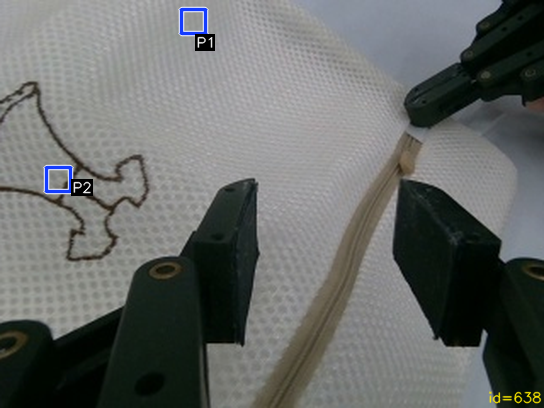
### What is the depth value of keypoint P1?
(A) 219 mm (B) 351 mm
A

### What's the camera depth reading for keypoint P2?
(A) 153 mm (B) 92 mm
A

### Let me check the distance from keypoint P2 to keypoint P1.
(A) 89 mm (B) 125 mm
B

